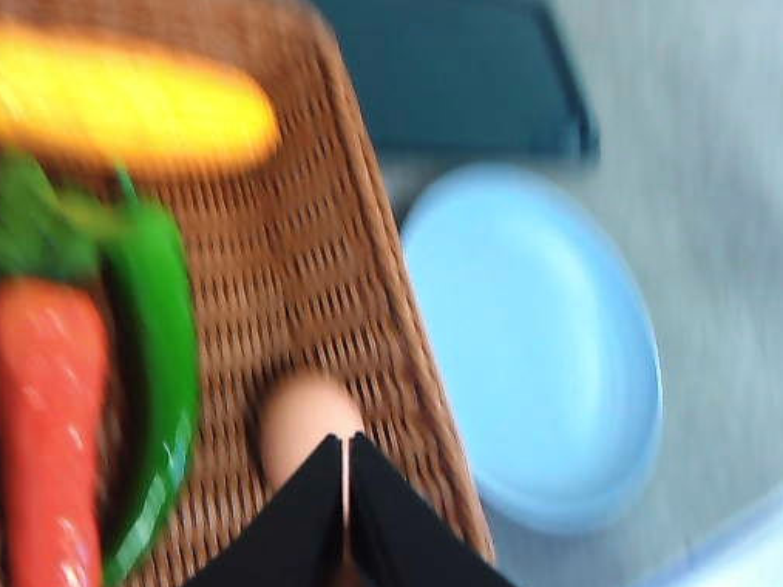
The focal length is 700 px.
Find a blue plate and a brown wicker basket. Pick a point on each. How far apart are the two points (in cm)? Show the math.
Blue plate: pixel (528, 297), depth ≈ 43.9 cm
Brown wicker basket: pixel (298, 281), depth ≈ 32.7 cm
Difference across the image ≈ 13.5 cm
Depth difference = 43.9 - 32.7 = 11.2 cm
Total distance = sqrt(difference across the image^2 + depth difference^2) = sqrt(13.5^2 + 11.2^2) = 17.5 cm
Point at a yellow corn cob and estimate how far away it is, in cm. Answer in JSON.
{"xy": [90, 98], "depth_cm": 26.4}
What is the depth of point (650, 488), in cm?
44.0
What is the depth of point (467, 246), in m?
0.423
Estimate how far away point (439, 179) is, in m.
0.430
